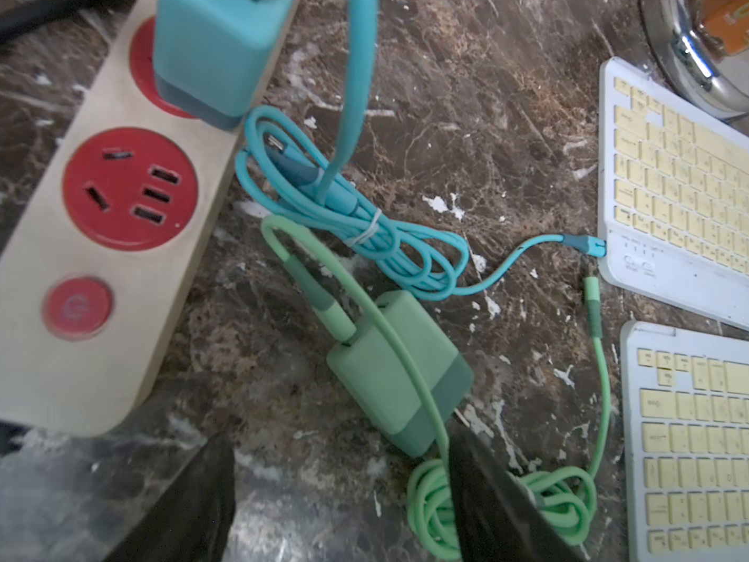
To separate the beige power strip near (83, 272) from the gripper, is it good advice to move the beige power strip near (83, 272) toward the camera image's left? yes
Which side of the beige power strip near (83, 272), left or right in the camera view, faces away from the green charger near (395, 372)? left
